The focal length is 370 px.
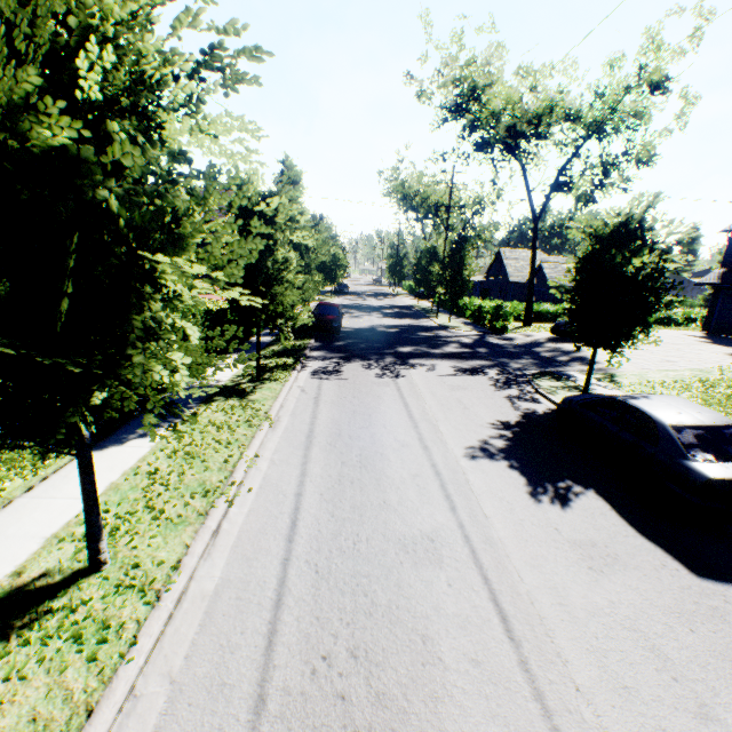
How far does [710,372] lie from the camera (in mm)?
16172

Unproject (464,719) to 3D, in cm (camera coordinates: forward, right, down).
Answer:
(338, 91, 327)

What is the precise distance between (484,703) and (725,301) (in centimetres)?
3270

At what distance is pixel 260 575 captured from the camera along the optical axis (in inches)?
189

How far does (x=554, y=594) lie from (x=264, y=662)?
12.0 feet

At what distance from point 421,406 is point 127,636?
28.2ft

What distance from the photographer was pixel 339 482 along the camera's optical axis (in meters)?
6.99

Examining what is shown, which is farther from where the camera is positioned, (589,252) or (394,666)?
(589,252)

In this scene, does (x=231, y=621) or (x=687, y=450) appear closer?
(x=231, y=621)

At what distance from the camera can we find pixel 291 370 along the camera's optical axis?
13.8 metres

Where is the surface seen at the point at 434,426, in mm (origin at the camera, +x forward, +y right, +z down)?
(9797, 1822, 1607)

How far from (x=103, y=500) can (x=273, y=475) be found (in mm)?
2725

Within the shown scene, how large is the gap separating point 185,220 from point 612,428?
343 inches

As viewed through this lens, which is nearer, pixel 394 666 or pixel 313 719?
pixel 313 719

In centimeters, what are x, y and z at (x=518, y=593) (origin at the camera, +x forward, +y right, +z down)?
(477, 199, 296)

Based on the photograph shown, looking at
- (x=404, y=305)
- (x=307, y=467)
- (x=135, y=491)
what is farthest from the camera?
(x=404, y=305)

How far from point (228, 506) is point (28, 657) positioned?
263 cm

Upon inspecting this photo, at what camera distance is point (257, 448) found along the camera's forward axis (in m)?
8.03

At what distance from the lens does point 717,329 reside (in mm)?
25438

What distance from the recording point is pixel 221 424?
347 inches

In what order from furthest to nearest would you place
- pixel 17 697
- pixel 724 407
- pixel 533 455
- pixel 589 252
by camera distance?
pixel 724 407 → pixel 589 252 → pixel 533 455 → pixel 17 697

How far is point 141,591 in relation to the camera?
4340 mm

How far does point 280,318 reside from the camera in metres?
12.0
